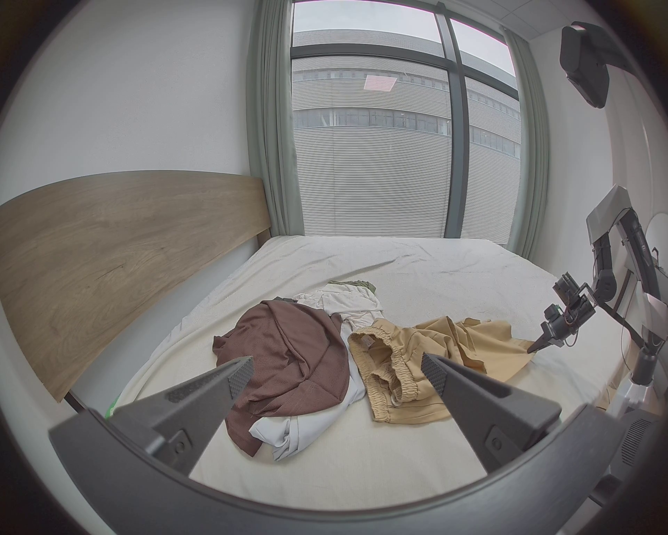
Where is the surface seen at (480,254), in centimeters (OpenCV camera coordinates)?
(98.8, -8.8, 101.0)

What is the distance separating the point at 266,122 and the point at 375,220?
3.776 feet

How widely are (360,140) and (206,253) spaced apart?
1360 millimetres

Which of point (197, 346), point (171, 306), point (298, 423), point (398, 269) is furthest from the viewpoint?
point (398, 269)

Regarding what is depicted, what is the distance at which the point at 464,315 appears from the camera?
0.493 metres

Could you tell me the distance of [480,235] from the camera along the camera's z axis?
143.1 centimetres

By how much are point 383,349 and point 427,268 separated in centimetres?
61.2

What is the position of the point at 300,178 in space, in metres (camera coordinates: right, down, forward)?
(-0.272, -0.727, 1.371)

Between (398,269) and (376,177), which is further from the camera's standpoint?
(376,177)

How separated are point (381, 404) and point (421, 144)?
174.5 cm

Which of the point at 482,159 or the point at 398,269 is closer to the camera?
the point at 398,269

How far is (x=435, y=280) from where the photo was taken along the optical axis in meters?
0.716

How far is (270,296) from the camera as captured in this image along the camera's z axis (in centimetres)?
61.6

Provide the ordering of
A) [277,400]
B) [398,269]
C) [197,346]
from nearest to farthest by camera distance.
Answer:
[277,400], [197,346], [398,269]

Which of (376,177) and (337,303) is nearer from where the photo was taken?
(337,303)

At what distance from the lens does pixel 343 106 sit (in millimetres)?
1145

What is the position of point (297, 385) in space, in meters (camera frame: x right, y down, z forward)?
(-0.064, 0.211, 0.283)

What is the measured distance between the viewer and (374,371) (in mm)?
321

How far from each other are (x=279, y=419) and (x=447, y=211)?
1.842 meters

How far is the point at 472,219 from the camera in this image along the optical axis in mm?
1379

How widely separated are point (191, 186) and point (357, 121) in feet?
4.283

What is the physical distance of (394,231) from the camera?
60.22 inches

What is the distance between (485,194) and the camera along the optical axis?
1283mm
